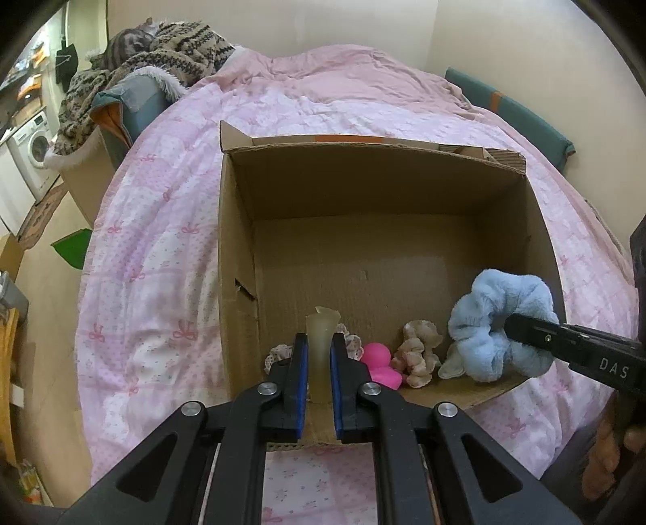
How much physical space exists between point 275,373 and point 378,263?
176 mm

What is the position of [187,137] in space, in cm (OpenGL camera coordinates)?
(-24.0, 24.7, -35.4)

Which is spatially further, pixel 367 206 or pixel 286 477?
pixel 367 206

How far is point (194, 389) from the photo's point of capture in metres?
0.183

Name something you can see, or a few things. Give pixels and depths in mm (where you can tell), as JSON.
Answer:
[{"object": "grey cat", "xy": [128, 40]}, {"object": "pink quilt", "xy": [169, 226], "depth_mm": 275}, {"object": "pale translucent soft strip", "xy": [320, 323], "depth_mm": 130}, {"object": "beige scrunchie", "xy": [418, 351], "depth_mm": 198}, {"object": "pink toy", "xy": [380, 361], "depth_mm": 191}, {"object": "open cardboard box", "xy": [363, 152], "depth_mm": 161}]

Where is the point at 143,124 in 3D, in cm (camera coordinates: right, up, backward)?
(-33.7, 28.7, -32.0)

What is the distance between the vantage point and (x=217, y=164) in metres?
0.363

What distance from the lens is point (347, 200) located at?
0.745 ft

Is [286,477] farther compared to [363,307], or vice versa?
[363,307]

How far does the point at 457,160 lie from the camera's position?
0.553 ft

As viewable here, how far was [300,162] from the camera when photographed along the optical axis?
16.6 centimetres

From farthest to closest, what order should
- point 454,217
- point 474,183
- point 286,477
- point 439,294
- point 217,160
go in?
point 217,160 → point 454,217 → point 439,294 → point 474,183 → point 286,477

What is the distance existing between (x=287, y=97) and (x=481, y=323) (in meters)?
0.832

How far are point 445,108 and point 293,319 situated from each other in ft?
3.870

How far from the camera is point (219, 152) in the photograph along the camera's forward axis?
382 mm

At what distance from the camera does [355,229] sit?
0.252m

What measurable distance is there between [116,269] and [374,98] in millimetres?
993

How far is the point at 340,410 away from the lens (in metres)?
0.071
